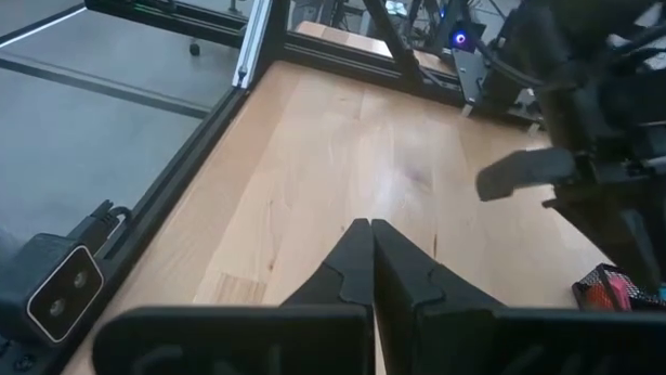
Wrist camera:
### If you measured straight from pixel [24, 116] to pixel [312, 204] with a ruler, what would you get?
Options: 35.2 in | 69.8 in
69.8 in

### If you measured straight from pixel [662, 183] to pixel [623, 70] with a ruler, what would you get?
Options: 3.0 in | 29.2 in | 13.7 in | 6.4 in
3.0 in

### If you measured straight from pixel [101, 167] to pixel [179, 269] with a ruler, what would you get?
Options: 54.3 in | 35.5 in | 23.2 in | 83.1 in
54.3 in

### What distance is pixel [179, 269] from the camera at?
Options: 10.1 in | 5.9 in
10.1 in

### What depth would a depth sensor at the camera report for pixel [623, 70]?
Options: 8.9 in | 19.5 in | 4.0 in
8.9 in

### As seen in the photo, which lies farther from the camera: pixel [101, 167] or pixel [312, 204]?
Options: pixel [101, 167] | pixel [312, 204]
pixel [101, 167]

### What distance separates pixel [662, 183] from the camera?
Options: 6.2 in | 8.7 in
8.7 in

### Along the viewing direction, how far away is pixel [108, 86]?
Options: 69.5 in | 99.0 in
69.5 in

